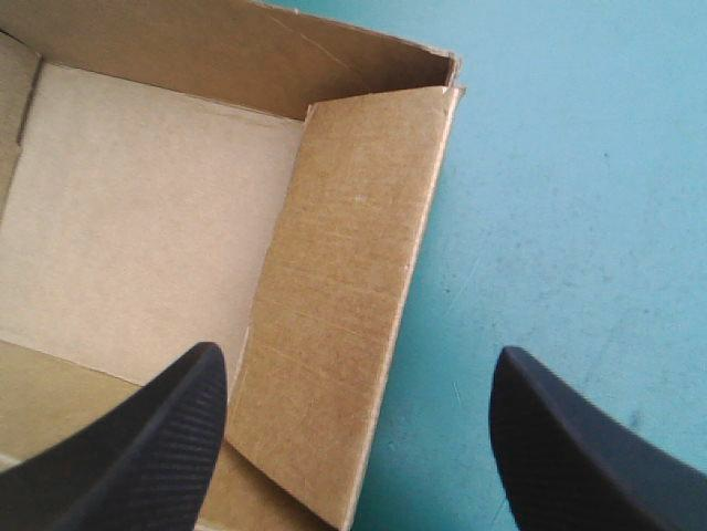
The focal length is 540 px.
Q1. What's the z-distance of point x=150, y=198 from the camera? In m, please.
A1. 0.336 m.

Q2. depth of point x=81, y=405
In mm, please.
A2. Roughly 289 mm from the viewpoint.

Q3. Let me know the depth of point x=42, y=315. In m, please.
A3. It's 0.334 m away.

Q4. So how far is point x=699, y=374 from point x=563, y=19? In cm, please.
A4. Around 21.2 cm, point to point.

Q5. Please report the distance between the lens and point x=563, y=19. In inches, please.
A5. Its depth is about 12.7 in.

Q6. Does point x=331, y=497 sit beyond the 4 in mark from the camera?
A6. Yes.

